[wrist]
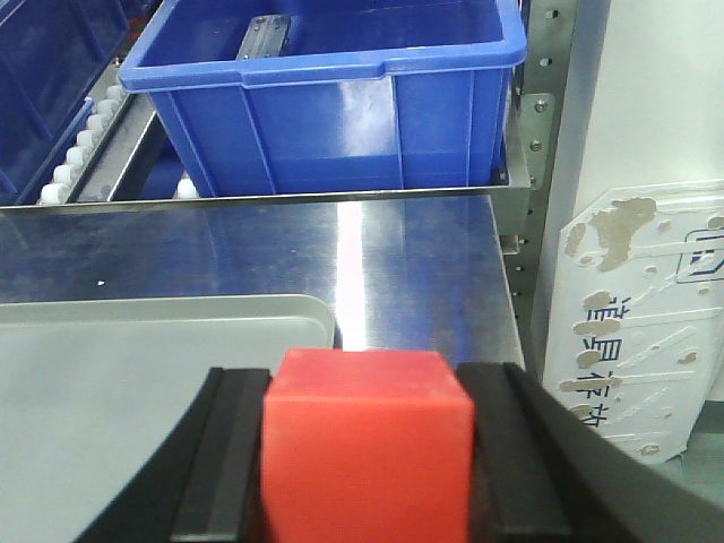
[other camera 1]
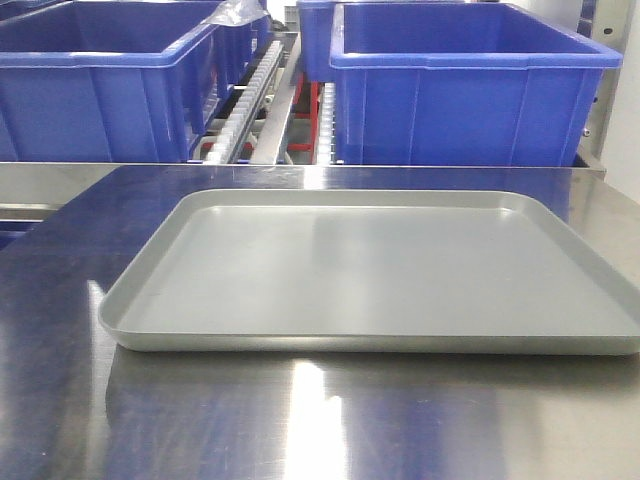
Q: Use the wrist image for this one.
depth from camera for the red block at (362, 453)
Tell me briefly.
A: Roughly 8.9 cm from the viewpoint.
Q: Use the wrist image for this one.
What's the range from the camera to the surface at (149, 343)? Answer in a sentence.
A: The depth is 43.7 cm.
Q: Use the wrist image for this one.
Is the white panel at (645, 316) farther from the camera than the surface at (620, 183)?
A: Yep.
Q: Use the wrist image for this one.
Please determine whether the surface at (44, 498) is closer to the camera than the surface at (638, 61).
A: Yep.
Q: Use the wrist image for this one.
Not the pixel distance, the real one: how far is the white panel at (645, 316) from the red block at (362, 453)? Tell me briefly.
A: Around 96.8 cm, point to point.
